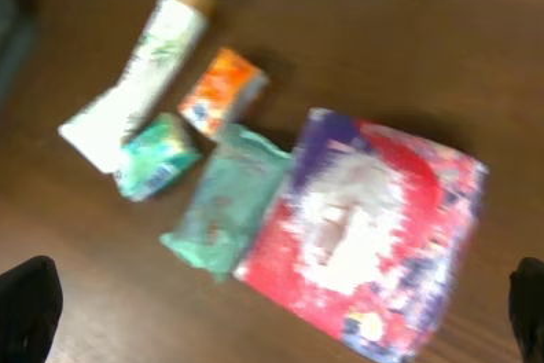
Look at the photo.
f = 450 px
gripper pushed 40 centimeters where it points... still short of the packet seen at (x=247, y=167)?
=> no
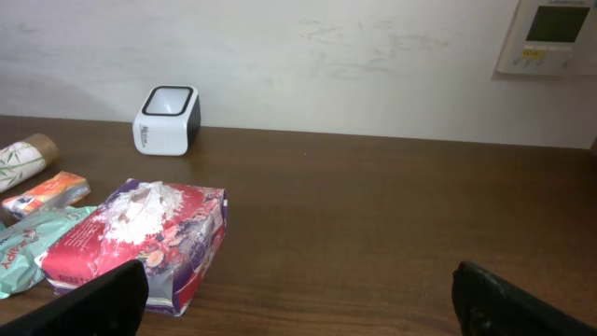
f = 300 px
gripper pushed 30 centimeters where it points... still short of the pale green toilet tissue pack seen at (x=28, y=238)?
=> no
